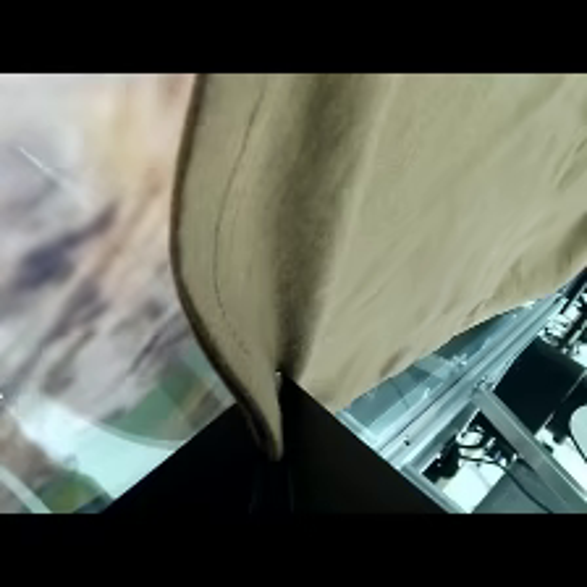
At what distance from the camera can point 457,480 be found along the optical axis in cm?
80.0

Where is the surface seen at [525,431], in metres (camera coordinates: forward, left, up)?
(0.613, -0.245, -0.124)

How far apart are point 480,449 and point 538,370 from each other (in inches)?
4.96

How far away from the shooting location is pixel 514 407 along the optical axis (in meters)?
0.768

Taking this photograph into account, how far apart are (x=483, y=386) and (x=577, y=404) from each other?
17.0cm

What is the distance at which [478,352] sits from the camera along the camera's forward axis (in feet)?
2.147

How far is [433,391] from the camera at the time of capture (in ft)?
1.922

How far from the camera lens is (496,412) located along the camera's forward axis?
623 millimetres

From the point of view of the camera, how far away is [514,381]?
76.7 cm

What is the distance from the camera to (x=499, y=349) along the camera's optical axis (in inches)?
27.72

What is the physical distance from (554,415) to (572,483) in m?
0.197

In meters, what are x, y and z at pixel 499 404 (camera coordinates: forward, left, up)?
(0.634, -0.227, -0.102)

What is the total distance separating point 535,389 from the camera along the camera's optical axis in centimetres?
75.2

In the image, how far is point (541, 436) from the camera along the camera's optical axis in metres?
0.763

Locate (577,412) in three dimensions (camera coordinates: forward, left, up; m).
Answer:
(0.739, -0.357, -0.128)
